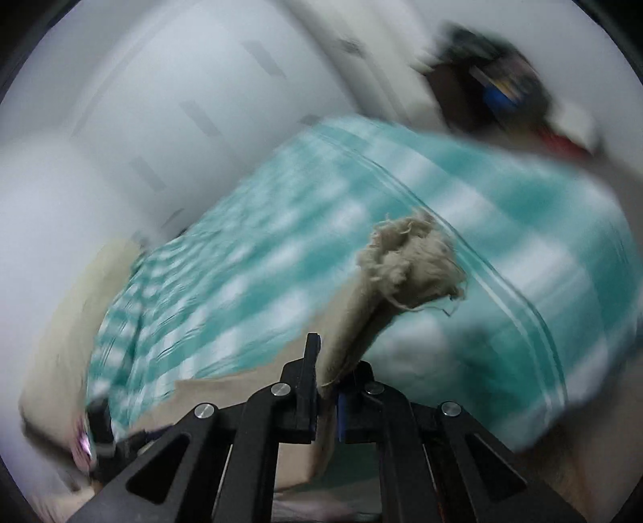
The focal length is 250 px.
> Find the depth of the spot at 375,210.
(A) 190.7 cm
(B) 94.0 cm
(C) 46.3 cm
C
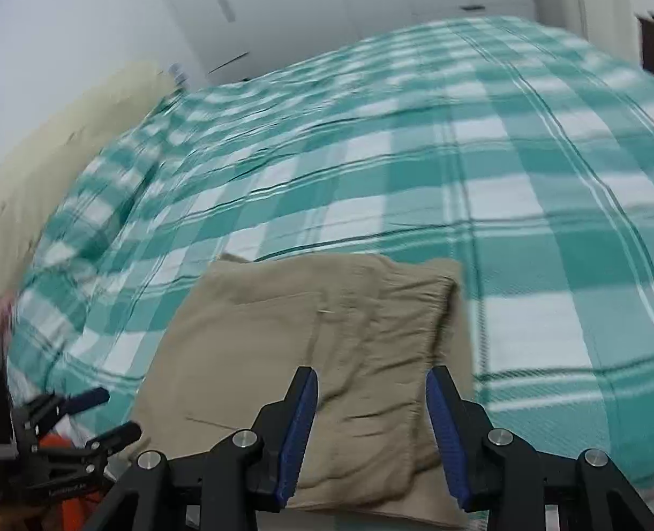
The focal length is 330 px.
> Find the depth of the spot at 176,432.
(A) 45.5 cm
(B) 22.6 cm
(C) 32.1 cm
B
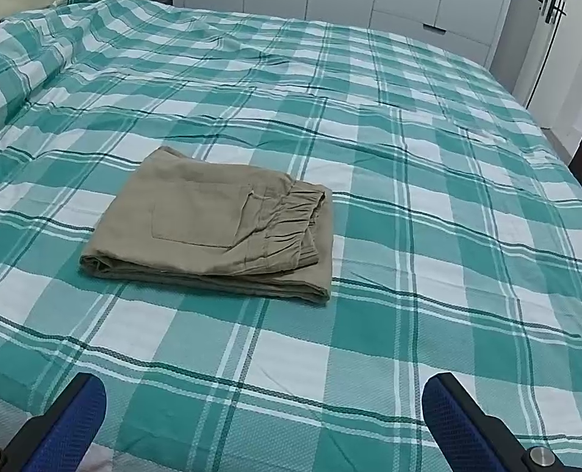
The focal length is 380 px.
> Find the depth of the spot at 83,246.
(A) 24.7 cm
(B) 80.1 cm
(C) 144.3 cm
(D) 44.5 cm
D
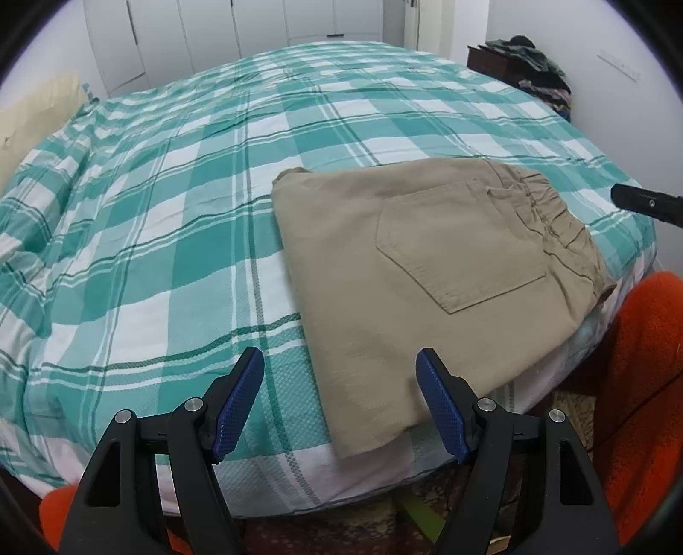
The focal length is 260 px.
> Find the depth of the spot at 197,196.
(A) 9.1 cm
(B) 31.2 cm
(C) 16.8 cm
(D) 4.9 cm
B
